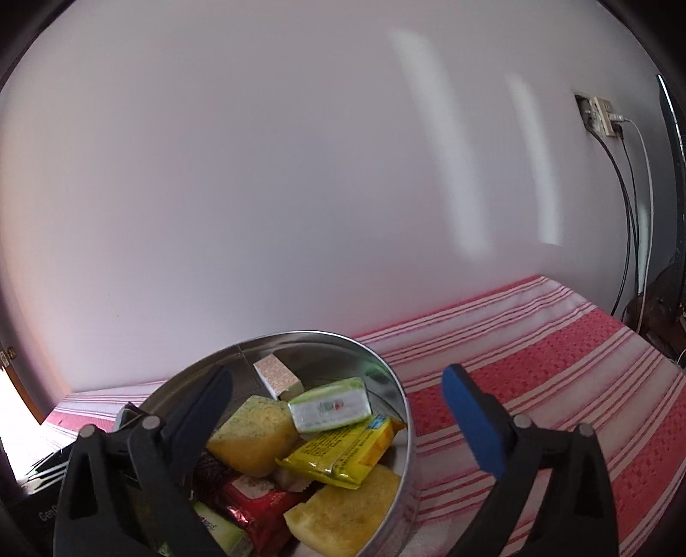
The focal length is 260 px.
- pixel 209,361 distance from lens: 264 millimetres.
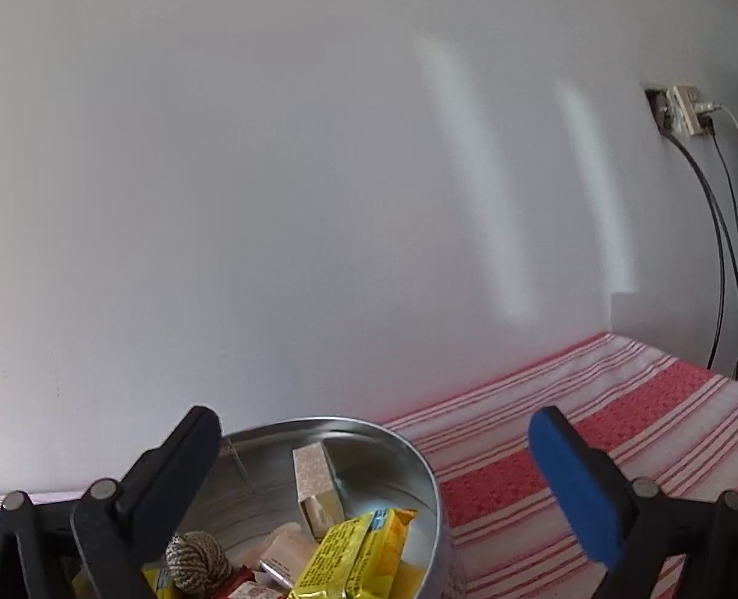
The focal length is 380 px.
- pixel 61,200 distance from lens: 314 millimetres.
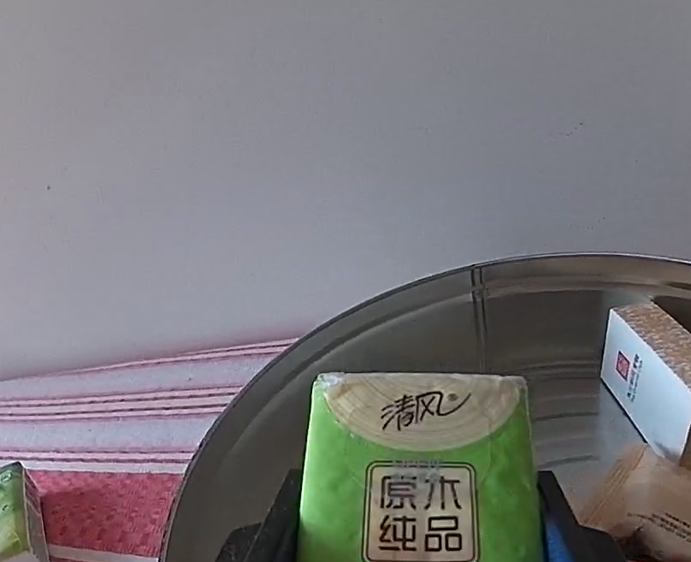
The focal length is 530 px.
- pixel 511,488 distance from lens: 88 millimetres.
